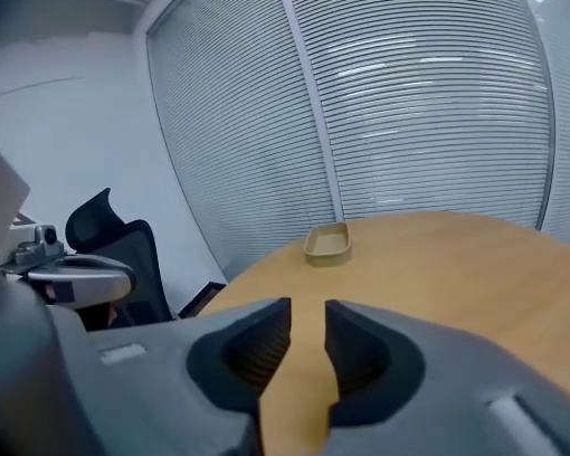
How far away from the viewer does point (202, 108) sit, in centimetres?
It's about 85.5 cm away.

Find the depth of the container at (328, 244). Use centimetres.
Roughly 54.5 cm.

Report the depth value at point (255, 192). Use centimetres.
The depth is 98.7 cm.

